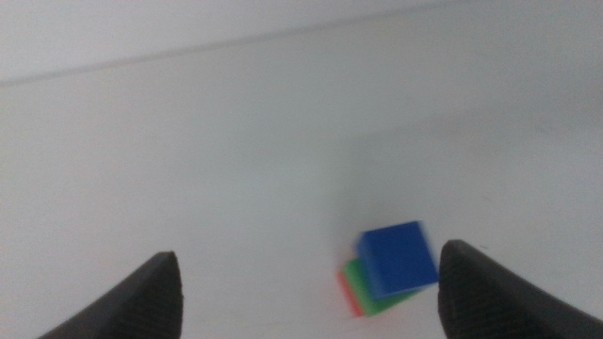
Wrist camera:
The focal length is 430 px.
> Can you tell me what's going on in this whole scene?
A camera looks down at a plain, pale grey surface, with two dark gripper fingers poking in from the bottom edge. Near the right finger is a blue block, with green and a bit of red showing beside and beneath it. The rest of the surface is empty, and the picture is a little blurry.
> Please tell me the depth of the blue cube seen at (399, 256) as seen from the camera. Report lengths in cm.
33.1 centimetres
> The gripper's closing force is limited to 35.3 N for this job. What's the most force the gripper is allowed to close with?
35.3 N
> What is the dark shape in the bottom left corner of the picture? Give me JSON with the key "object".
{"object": "gripper finger"}
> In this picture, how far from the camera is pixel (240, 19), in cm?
54.9 centimetres
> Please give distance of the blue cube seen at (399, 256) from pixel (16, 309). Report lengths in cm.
39.1 centimetres
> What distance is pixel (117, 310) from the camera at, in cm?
8.6 centimetres
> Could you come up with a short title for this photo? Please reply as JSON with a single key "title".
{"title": "Gripper Above Colored Blocks"}
